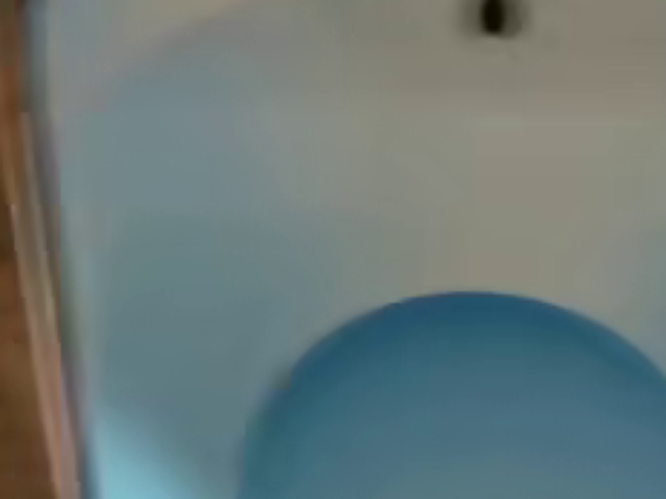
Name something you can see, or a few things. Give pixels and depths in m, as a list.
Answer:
- phone (491, 413): 0.077 m

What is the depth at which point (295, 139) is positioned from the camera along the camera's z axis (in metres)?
0.074

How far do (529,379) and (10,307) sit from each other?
45mm

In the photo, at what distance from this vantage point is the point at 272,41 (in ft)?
0.239

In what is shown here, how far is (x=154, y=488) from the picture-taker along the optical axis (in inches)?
3.29

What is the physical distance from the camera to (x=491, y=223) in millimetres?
73

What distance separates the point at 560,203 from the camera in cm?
7.2

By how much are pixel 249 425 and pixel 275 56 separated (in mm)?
30

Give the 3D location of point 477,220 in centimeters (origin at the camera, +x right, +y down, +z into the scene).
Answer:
(1.1, -0.2, 7.3)

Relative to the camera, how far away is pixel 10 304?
0.284 ft

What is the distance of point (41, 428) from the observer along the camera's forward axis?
9.0 centimetres

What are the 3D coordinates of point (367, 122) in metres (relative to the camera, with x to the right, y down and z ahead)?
(0.003, -0.009, 0.073)

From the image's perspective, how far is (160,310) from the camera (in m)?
0.079
